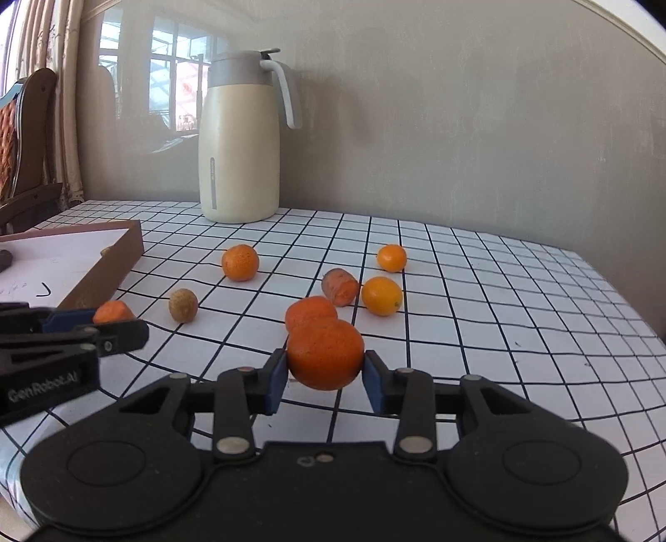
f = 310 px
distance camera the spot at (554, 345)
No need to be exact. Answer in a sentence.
The range from the camera to the spot at (554, 345) is 236 mm.

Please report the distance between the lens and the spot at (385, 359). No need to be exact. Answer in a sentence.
The camera is separated from the spot at (385, 359) by 225 mm.

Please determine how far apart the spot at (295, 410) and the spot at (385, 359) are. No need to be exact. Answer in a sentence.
The actual distance between the spot at (295, 410) and the spot at (385, 359) is close to 80 mm.

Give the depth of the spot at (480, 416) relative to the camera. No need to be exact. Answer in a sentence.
The picture puts the spot at (480, 416) at a depth of 65 mm.

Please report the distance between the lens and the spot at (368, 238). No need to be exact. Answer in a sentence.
The z-distance from the camera to the spot at (368, 238) is 437 mm.

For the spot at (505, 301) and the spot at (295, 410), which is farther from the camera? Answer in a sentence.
Seen from the camera, of the spot at (505, 301) and the spot at (295, 410) the further one is the spot at (505, 301).

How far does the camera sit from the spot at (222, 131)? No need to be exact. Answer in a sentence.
The spot at (222, 131) sits 396 mm from the camera.

